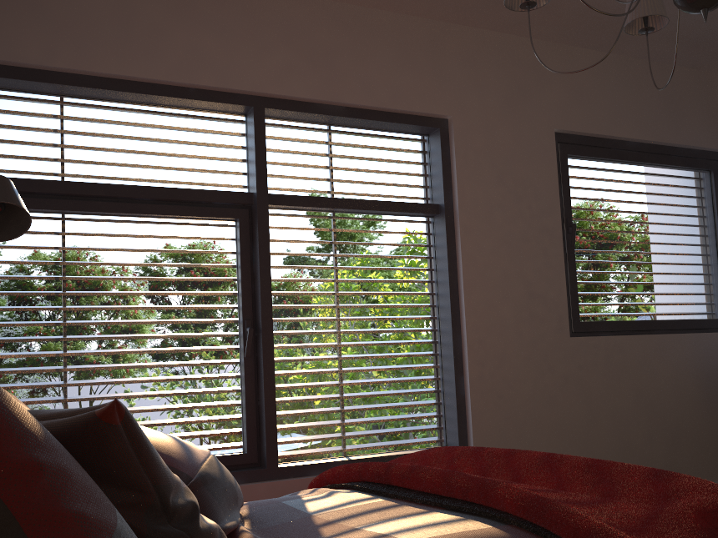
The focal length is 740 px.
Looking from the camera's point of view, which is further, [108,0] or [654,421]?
[654,421]

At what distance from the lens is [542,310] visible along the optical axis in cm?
434

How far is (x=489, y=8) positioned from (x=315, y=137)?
48.4 inches

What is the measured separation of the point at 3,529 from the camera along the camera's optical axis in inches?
31.6

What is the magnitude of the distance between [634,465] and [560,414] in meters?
2.53

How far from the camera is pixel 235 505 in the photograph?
6.36 feet

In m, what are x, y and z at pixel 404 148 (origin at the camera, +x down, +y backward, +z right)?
(-0.70, -4.31, 0.26)

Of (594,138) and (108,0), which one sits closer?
(108,0)

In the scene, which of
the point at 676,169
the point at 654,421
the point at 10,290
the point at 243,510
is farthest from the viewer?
the point at 676,169

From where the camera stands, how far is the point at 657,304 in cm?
483

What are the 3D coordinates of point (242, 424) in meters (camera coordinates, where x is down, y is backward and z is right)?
(0.78, -3.68, -0.58)

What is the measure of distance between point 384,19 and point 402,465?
282 cm

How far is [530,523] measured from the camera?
1.57 metres

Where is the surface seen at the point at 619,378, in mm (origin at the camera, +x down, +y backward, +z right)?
(677, -4507, 1616)

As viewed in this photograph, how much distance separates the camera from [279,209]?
3.94 metres

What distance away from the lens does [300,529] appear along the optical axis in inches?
73.2

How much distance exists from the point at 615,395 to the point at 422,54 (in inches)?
92.5

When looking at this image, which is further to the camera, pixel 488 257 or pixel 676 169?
pixel 676 169

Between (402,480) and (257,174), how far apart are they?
6.91 ft

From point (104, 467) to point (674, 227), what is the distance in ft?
15.3

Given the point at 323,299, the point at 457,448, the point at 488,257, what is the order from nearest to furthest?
the point at 457,448 < the point at 323,299 < the point at 488,257

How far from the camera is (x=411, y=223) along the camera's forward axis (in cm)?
425

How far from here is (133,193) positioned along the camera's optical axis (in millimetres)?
3575
